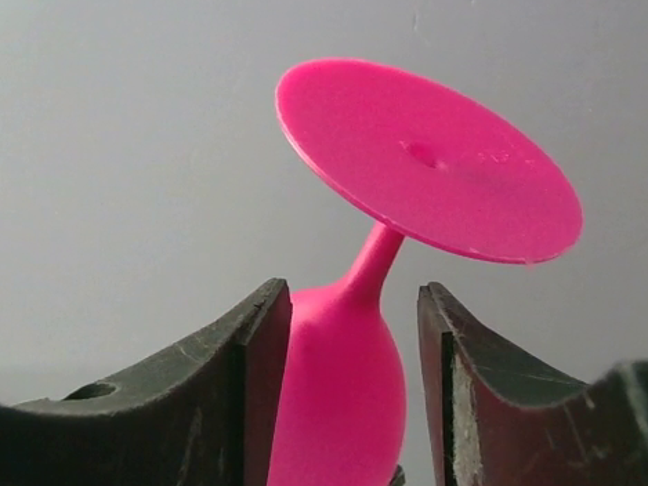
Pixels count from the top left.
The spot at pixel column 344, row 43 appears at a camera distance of 49 centimetres.
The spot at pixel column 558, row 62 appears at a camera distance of 47 centimetres.
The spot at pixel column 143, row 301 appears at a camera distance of 60 centimetres.
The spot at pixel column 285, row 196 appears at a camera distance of 54 centimetres.
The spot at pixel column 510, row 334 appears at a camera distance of 57 centimetres.
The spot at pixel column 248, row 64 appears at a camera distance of 50 centimetres.
